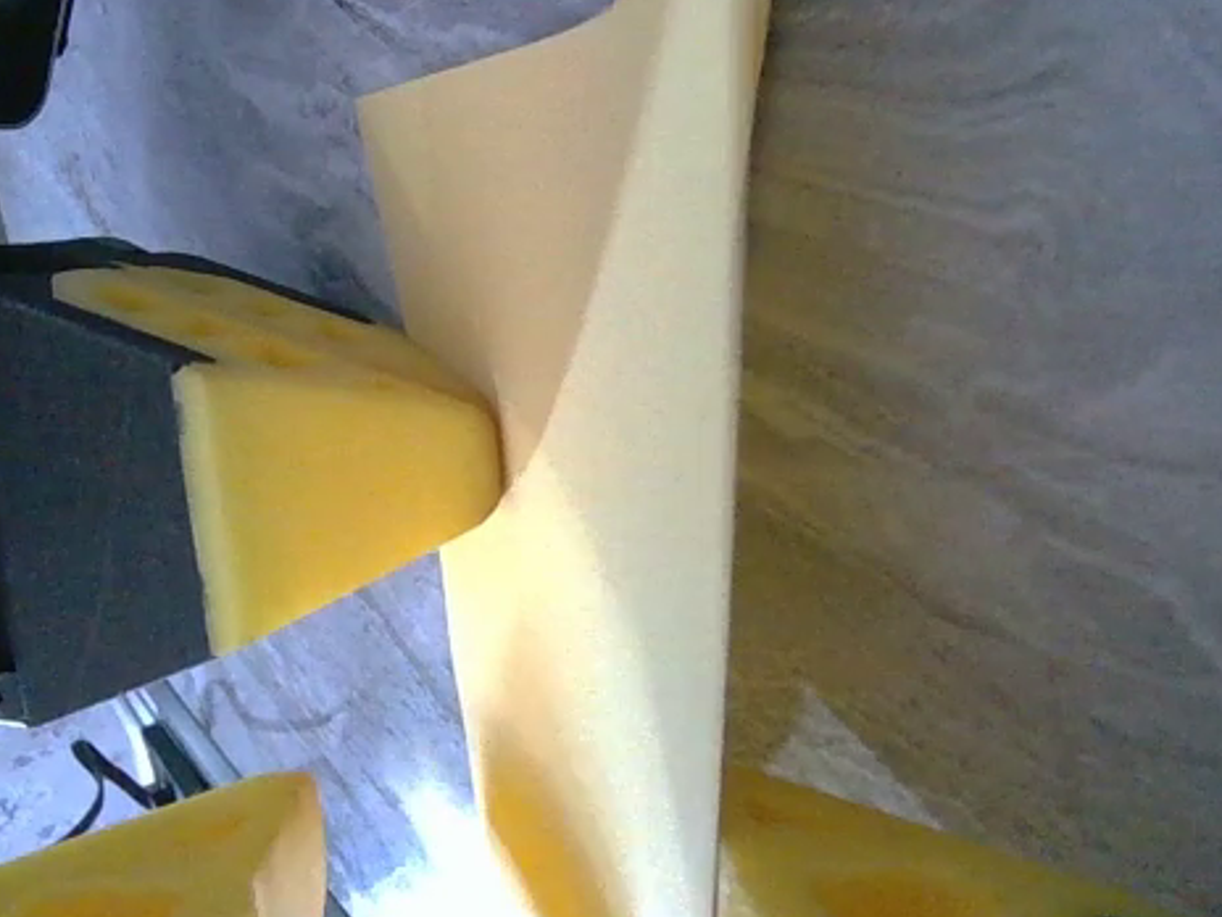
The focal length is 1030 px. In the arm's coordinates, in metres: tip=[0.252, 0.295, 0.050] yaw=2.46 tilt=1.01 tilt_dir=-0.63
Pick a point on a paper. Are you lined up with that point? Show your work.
Paper: at (628, 583)
Where the gripper would land if lowered straight down: (700, 707)
Offset right in the image ≈ -0.014 m
Offset up in the image ≈ 0.006 m
Image right, in the arm's axes = (cos(yaw), sin(yaw)) = (cos(2.46), sin(2.46)) = (-0.777, 0.630)
Image up, in the arm's axes = (-sin(yaw), cos(yaw)) = (-0.630, -0.777)
Move = offset right × image right + offset up × image up = -0.014 × (-0.777, 0.630) + 0.006 × (-0.630, -0.777) = (0.007, -0.013) m
Goal = tip + move = (0.252, 0.295) + (0.007, -0.013) = (0.259, 0.282) m
Length of the move = √(0.007² + (-0.013)²) = 0.015 m
Lined up (within 0.02 m)? 0.015 < 0.02, so yes
